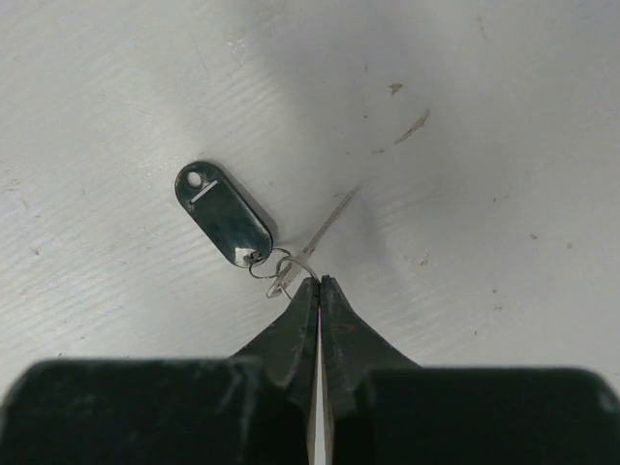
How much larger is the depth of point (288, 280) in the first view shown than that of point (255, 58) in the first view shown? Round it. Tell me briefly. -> Point (288, 280) in the first view shown is farther by 3 centimeters.
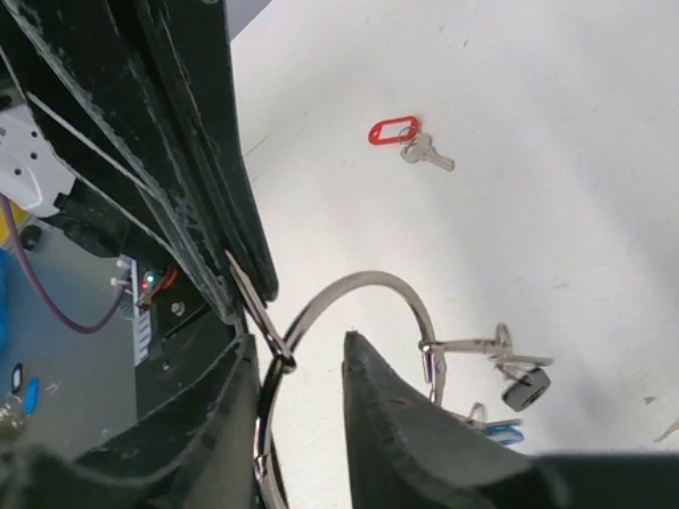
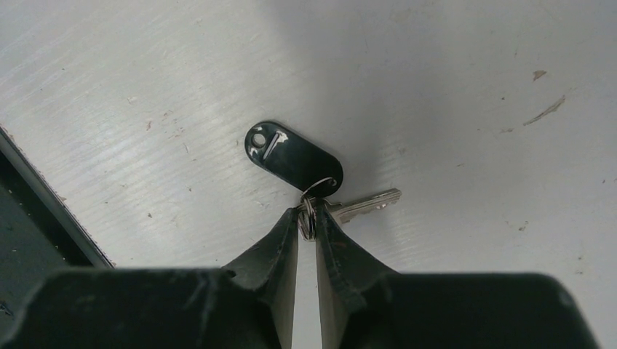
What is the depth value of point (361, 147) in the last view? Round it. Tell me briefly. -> It's 14 centimeters away.
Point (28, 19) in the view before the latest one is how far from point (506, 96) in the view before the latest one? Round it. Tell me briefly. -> Roughly 37 centimeters.
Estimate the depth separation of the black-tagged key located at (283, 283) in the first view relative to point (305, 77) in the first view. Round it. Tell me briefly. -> Looks like 3 centimeters.
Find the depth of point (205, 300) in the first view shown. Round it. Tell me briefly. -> Its depth is about 18 centimeters.
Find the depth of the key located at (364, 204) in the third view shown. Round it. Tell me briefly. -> Estimated at 15 centimeters.
